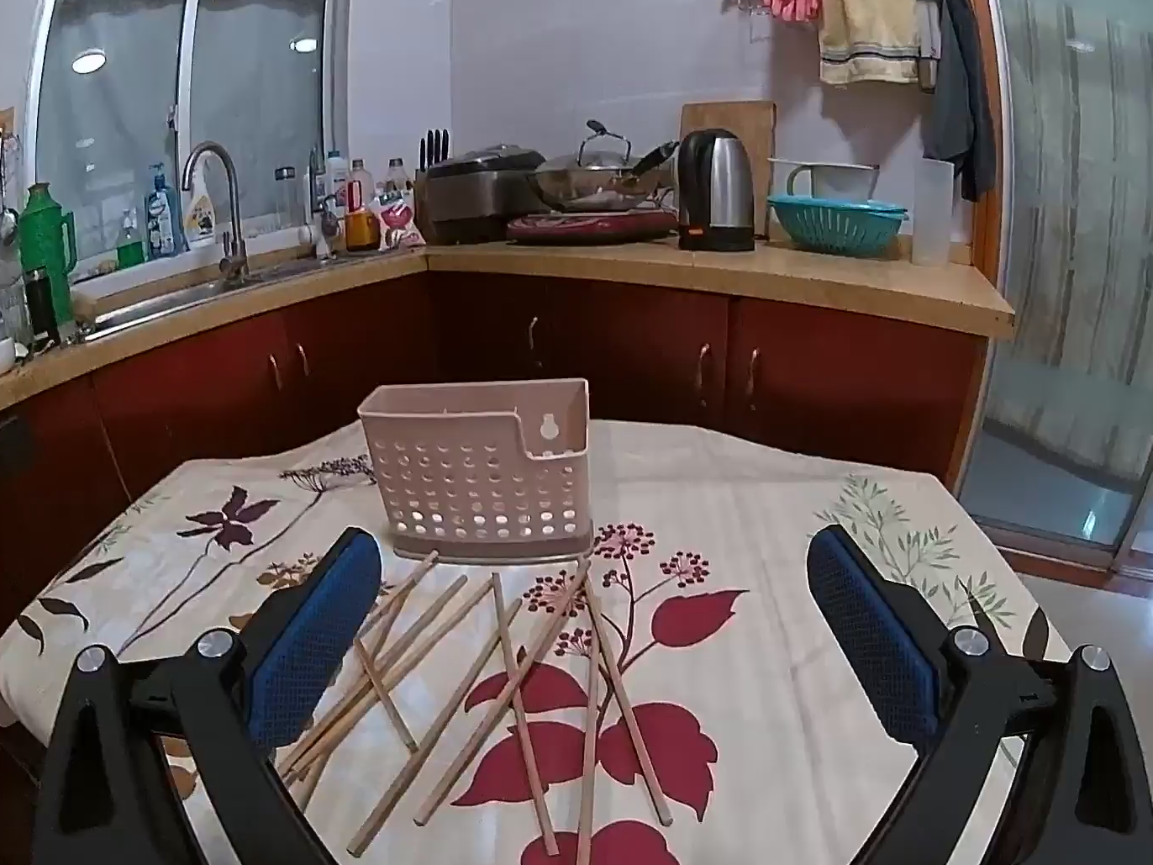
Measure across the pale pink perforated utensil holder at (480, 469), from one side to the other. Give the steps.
Physical size ≈ 15.6 cm
Opposite edges: (472, 383), (478, 561)
Size in pixels = sqrt((478 - 472)^2 + (561 - 383)^2) = 178 px
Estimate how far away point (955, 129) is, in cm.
77.3
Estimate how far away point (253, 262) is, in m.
1.21
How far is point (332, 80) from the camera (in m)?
1.36
